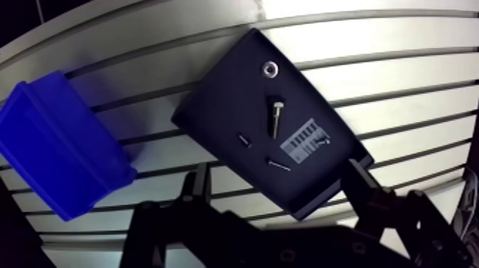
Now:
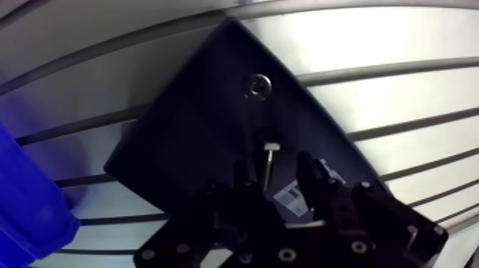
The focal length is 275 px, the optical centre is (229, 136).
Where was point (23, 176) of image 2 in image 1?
[97, 134]
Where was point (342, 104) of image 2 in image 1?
[323, 82]
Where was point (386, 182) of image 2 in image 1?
[361, 141]
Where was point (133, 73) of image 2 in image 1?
[191, 60]
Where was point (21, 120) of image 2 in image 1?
[98, 92]
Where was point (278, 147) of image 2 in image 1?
[282, 105]
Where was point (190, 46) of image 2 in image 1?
[229, 45]
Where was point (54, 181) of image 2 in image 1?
[118, 140]
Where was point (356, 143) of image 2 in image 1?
[335, 109]
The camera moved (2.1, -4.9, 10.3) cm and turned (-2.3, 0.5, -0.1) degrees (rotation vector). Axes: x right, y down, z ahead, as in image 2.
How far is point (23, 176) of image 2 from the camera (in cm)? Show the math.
Same point in image 1: (97, 134)
Lens distortion: too large to triangulate
Depth by eye ≈ 18.4 cm
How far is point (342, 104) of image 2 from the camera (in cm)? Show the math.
Same point in image 1: (323, 82)
Lens distortion: too large to triangulate
Depth by eye ≈ 17.9 cm
